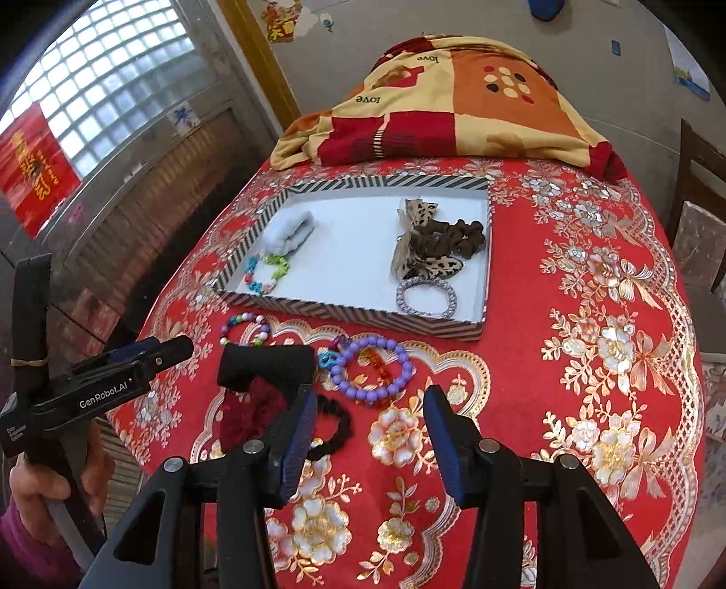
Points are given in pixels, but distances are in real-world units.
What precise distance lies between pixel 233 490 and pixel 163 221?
2.336 feet

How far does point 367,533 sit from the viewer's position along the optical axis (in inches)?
7.06

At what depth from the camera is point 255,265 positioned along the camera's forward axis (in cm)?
38.6

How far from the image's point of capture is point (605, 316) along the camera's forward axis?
210 mm

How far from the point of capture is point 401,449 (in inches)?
8.36

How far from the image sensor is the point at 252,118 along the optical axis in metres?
0.652

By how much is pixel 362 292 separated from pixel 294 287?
92 mm

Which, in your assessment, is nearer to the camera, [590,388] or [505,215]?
[590,388]

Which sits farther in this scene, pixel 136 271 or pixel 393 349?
pixel 136 271

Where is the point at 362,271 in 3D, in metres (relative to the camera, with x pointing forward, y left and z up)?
(0.322, 0.004, 0.058)

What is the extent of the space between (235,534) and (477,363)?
22.9 centimetres

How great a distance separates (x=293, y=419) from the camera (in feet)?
0.293

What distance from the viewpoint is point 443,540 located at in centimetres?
16.1

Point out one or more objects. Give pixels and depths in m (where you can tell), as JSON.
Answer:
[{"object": "red flowered cloth", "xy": [590, 385], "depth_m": 0.186}, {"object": "silver ring-shaped band", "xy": [425, 295]}, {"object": "brown scrunchie", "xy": [458, 236], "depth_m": 0.281}, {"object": "leopard-print bow", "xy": [442, 267], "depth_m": 0.293}, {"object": "purple bead bracelet", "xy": [370, 369]}, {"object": "black hair tie", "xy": [333, 428]}]

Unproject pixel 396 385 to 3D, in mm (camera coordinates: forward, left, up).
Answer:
(229, -26, -54)

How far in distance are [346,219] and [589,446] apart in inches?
15.80

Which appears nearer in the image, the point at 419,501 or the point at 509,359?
the point at 419,501

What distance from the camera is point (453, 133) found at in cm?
38.1
